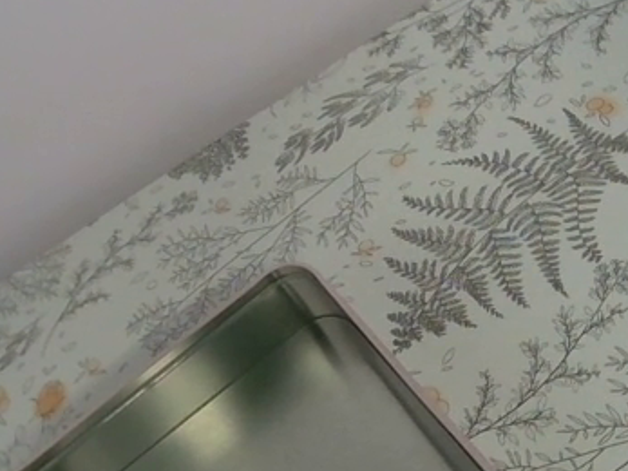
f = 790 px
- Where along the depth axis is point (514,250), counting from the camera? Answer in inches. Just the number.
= 14.8
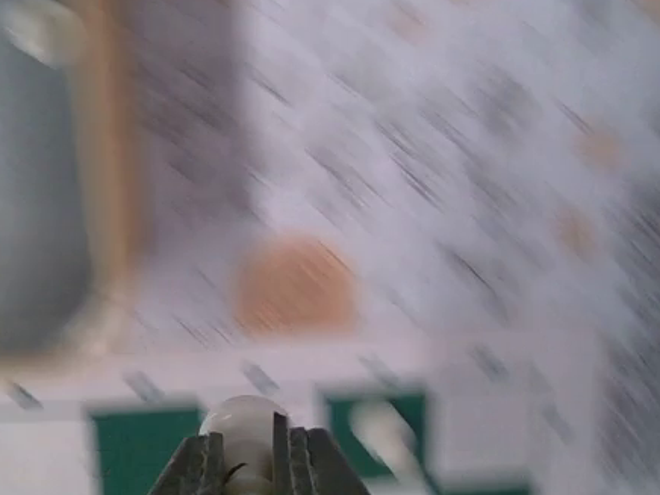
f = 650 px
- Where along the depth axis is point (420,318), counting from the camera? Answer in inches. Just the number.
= 8.3
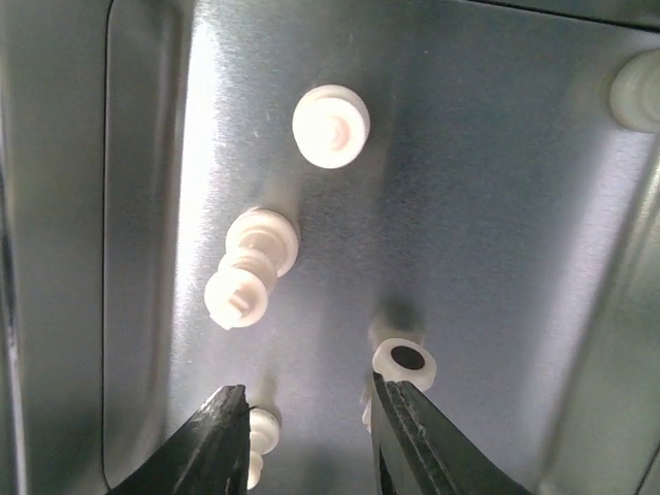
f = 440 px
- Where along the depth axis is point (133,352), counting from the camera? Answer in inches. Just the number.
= 5.4
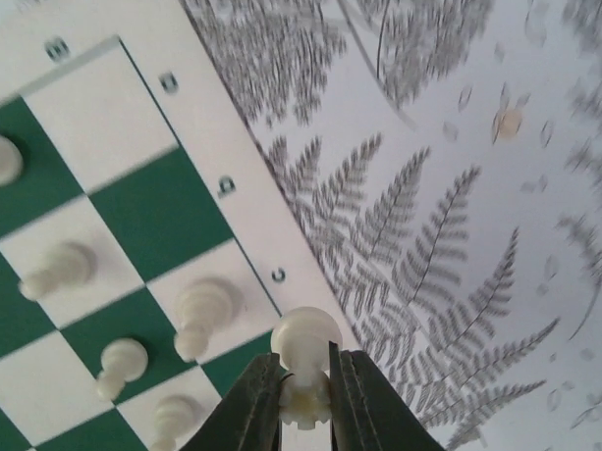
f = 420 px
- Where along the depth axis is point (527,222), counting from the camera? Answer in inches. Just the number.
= 6.1
